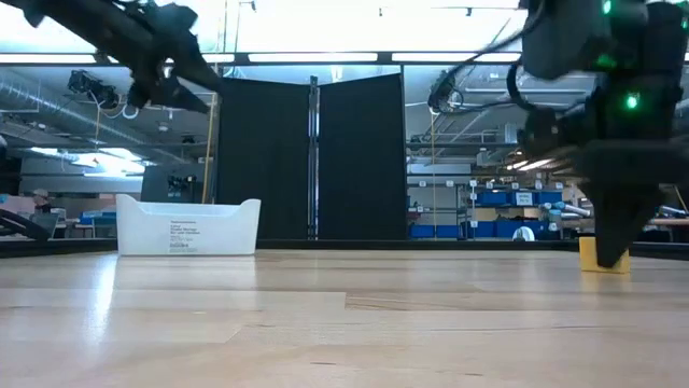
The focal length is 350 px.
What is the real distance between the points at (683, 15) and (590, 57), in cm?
8.2
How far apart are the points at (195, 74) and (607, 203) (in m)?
0.456
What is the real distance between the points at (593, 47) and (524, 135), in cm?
8.1
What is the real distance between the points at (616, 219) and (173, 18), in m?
0.472
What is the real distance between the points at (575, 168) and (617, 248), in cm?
8.6
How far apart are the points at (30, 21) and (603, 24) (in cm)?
54.7
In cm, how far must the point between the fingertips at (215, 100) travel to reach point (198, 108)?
3.5
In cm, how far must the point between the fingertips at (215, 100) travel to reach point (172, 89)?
6.5
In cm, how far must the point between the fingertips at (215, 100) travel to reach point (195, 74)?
6.7
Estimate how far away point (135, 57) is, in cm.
43.1
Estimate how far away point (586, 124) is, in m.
0.294
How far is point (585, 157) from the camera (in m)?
0.242
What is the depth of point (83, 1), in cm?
39.6
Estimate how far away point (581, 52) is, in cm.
25.1
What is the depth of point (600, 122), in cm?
29.4
